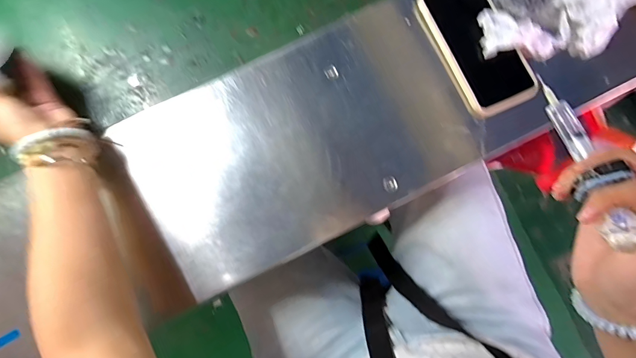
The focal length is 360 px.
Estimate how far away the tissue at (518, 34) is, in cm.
43.3
